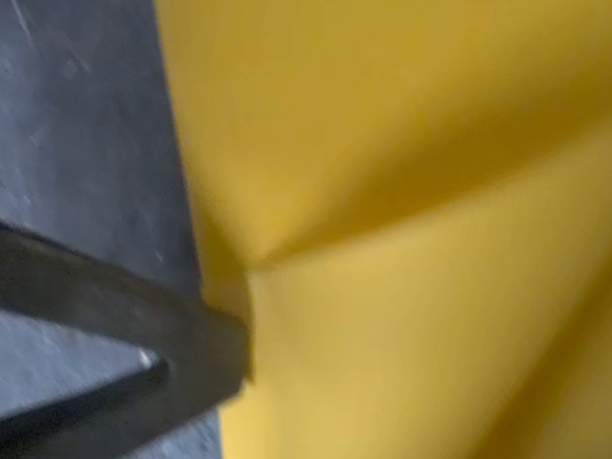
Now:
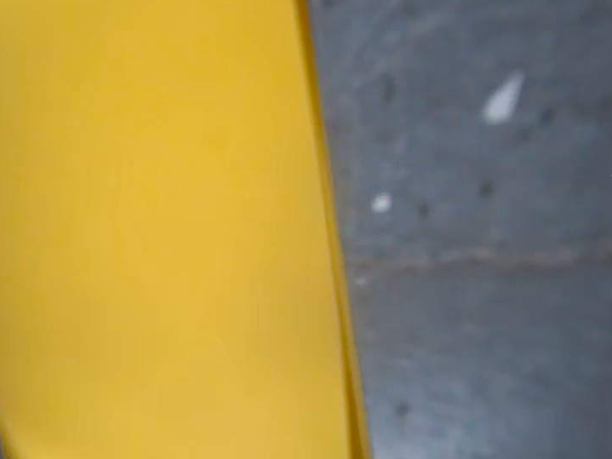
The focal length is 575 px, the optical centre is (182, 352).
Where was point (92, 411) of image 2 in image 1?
[385, 78]
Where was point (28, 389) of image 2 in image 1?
[258, 100]
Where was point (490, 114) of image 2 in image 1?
out of view
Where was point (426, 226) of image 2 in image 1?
out of view
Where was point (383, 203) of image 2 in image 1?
out of view
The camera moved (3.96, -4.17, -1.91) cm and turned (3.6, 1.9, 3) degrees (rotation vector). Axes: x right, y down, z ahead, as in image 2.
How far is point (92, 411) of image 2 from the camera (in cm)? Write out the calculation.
Same point in image 1: (385, 78)
Lens distortion: small, but non-square pixels can throw off triangulation
Estimated depth ≈ 10.1 cm
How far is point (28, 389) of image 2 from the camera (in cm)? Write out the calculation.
Same point in image 1: (258, 100)
Lens distortion: small, but non-square pixels can throw off triangulation
Estimated depth ≈ 11.9 cm
